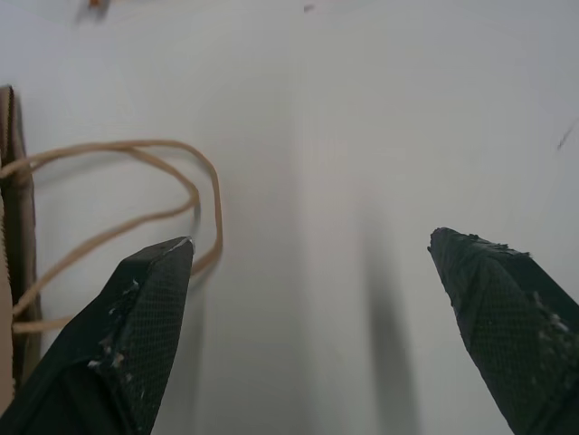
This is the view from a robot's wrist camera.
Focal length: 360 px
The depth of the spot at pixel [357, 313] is 15 cm.
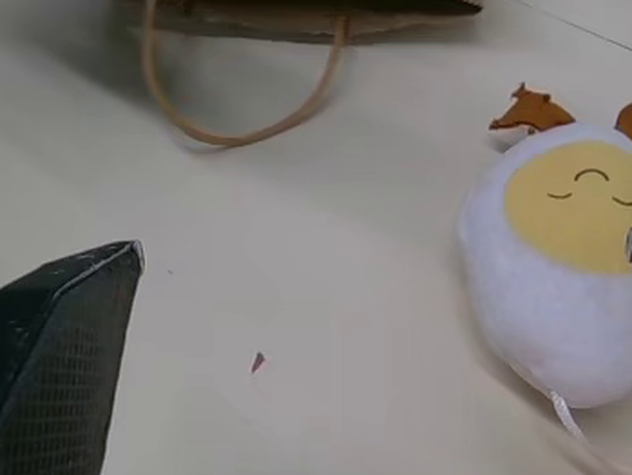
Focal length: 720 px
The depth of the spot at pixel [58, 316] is 7 cm.
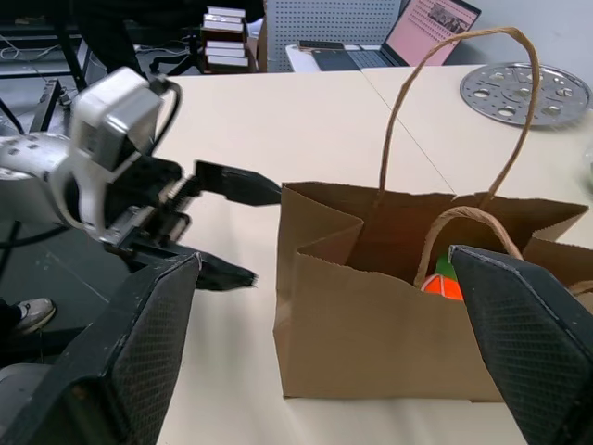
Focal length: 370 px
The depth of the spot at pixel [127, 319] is 6 cm.
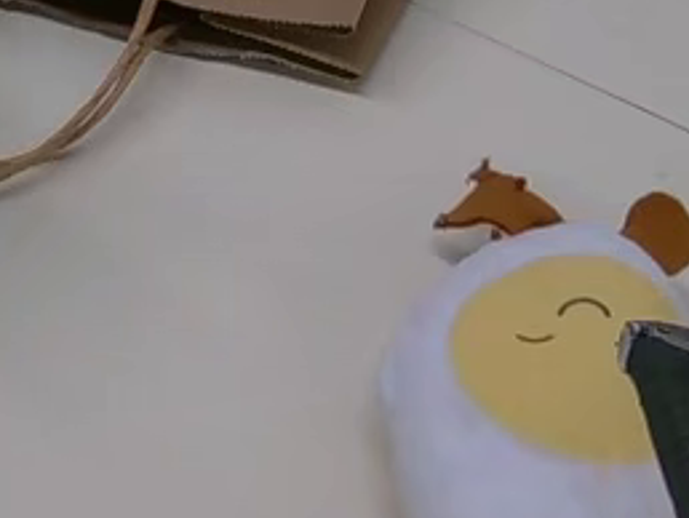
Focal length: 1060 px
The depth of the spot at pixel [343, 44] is 33 cm.
